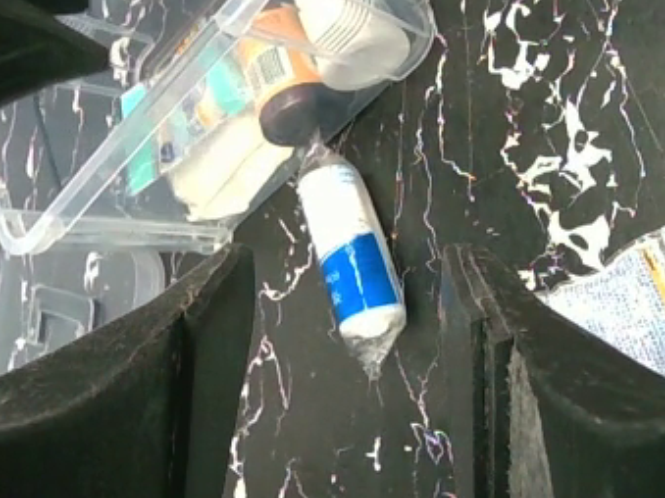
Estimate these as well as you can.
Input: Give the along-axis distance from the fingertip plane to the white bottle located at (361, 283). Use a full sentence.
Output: In the gripper's forward direction, the gap from the tips to the white bottle located at (361, 283) measures 10.5 centimeters.
